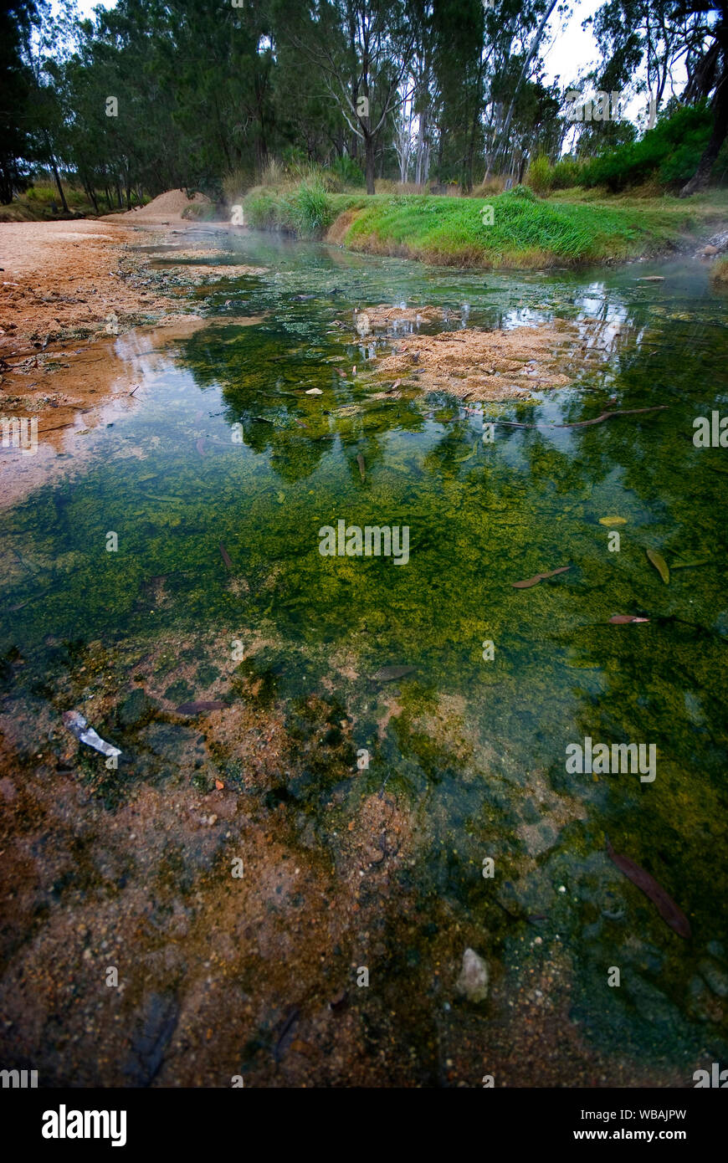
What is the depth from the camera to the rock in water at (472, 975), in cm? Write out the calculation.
Edge pixels: (479, 956), (468, 1000)
True size across the line of sight ≈ 9.1 cm
Size in pixels = √((479 - 468)² + (1000 - 956)²) = 45 px
Focal length ≈ 490 px
Depth = focal length × true size / size in pixels = 490 × 9.1 / 45 = 99.1 cm
